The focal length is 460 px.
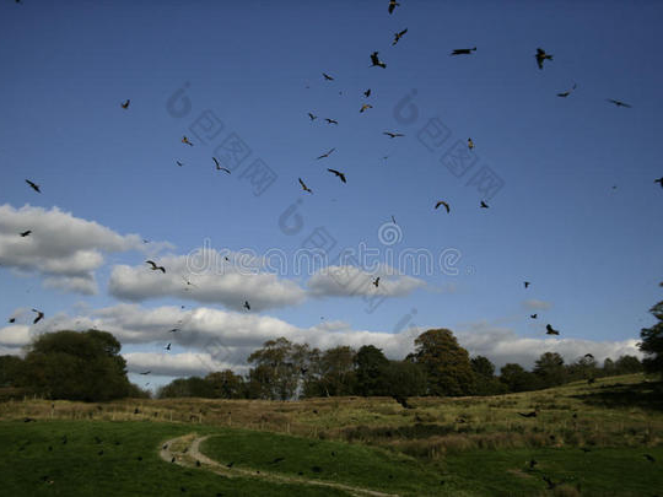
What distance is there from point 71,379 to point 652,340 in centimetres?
9161

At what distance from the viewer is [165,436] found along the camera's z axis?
140 feet

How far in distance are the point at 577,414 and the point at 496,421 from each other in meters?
13.5

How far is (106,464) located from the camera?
31854 mm

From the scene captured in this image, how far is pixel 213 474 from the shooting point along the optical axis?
99.7 feet

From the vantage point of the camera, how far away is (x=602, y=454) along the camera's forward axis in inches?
1425

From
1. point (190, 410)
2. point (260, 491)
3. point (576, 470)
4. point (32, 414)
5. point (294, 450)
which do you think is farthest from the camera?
point (190, 410)

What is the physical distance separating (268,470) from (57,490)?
13.4m

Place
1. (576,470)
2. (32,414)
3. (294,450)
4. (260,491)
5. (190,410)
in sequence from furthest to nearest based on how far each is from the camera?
(190,410) → (32,414) → (294,450) → (576,470) → (260,491)

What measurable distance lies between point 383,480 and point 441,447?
10037mm

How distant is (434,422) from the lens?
5639 cm

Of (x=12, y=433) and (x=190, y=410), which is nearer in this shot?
(x=12, y=433)

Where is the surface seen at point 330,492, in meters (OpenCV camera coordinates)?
(-0.03, 14.89, 27.89)

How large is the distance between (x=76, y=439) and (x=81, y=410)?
20896 millimetres

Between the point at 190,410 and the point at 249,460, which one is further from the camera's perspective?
the point at 190,410

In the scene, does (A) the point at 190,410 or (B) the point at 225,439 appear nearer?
(B) the point at 225,439

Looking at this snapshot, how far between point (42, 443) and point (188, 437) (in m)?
11.9

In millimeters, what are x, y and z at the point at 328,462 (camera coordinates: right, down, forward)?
(-231, 16463, 35266)

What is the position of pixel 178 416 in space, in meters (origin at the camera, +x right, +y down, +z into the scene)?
(-20.61, 22.74, 61.80)

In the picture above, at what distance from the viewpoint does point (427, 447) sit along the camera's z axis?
132ft

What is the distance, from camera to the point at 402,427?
53034 millimetres

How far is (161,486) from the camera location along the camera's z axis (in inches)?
1065

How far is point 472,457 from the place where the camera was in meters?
37.4
